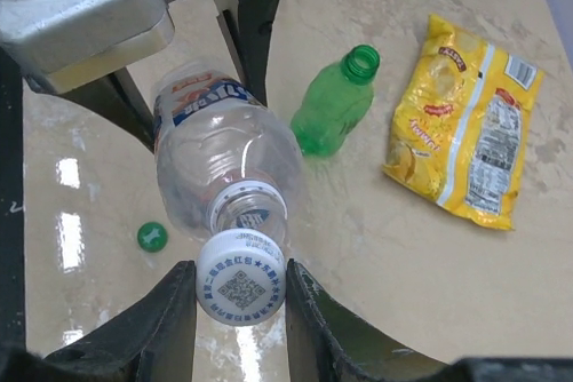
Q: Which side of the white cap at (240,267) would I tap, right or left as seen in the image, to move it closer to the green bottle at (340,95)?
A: left
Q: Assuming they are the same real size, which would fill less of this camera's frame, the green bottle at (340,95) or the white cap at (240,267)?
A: the green bottle
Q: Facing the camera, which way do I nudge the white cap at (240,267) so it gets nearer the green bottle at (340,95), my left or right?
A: left
